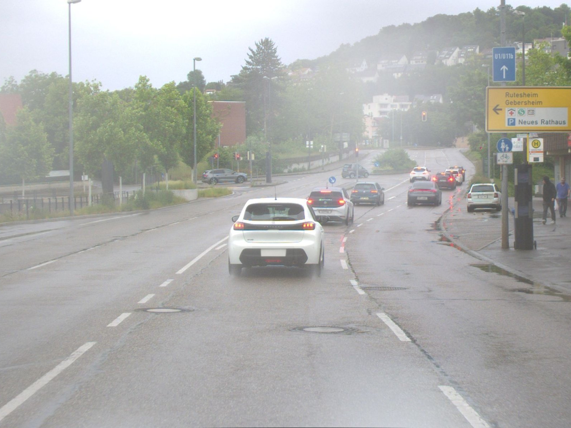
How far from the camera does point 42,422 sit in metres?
8.17

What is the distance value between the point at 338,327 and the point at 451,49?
19.1 metres

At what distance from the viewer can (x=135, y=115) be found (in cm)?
6518

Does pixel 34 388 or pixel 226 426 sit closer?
pixel 226 426

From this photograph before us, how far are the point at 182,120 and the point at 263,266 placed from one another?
5422 centimetres

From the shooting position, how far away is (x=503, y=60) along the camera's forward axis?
31.9 metres

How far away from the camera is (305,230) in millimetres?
21475

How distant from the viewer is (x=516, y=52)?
104ft

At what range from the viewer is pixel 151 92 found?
69.8m

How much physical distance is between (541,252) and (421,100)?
538 cm

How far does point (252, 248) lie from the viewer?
21.5 metres

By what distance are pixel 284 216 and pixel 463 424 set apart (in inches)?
527

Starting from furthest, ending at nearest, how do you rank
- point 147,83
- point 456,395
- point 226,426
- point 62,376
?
point 147,83 → point 62,376 → point 456,395 → point 226,426

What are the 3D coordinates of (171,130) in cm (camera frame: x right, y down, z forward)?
(-658, -478, 7036)

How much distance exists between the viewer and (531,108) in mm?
31719

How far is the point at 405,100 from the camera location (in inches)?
1270

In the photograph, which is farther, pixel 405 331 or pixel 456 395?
pixel 405 331

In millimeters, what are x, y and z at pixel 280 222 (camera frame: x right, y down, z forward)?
(-88, 140, 21511)

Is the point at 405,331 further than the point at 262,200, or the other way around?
the point at 262,200

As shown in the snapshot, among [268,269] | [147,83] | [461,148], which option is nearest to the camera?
[268,269]

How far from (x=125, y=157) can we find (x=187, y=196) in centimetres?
1106

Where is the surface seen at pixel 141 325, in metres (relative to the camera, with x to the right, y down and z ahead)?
(-1.67, 1.28, 14.19)

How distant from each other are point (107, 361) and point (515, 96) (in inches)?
880
